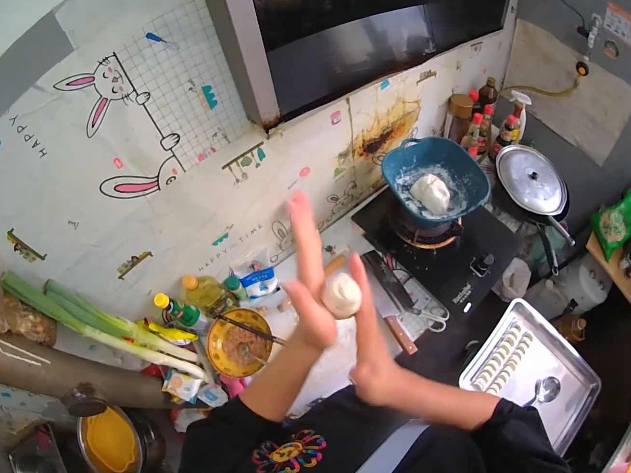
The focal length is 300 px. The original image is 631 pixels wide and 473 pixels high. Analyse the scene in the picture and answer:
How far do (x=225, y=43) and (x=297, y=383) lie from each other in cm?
46.0

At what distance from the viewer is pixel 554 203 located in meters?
0.75

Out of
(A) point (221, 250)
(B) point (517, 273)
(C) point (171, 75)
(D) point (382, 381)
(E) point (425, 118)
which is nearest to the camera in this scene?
(D) point (382, 381)

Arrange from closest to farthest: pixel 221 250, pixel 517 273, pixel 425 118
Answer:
pixel 221 250 → pixel 425 118 → pixel 517 273

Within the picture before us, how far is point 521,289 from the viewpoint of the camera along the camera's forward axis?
1.22 metres

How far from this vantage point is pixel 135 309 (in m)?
0.63

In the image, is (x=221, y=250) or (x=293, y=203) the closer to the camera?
(x=293, y=203)

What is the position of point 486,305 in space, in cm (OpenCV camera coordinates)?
(94.1, 37.1, 140.1)

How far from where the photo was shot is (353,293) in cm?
26.1

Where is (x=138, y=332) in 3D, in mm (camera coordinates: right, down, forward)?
(-401, 219, 565)

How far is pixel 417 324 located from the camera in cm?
74.9

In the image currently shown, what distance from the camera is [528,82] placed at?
0.91 m

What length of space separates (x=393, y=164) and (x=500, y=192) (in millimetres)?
422

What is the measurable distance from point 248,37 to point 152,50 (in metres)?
0.14

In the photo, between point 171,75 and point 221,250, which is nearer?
point 171,75

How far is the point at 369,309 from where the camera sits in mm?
272

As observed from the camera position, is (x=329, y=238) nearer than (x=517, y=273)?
Yes

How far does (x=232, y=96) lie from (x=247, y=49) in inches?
5.15

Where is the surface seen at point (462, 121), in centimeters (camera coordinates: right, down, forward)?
(54.8, -42.7, 94.6)

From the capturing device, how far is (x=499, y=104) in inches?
45.49

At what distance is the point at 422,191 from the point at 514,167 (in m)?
0.43

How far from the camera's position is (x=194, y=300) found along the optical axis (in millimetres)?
721

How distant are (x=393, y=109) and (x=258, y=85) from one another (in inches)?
18.88
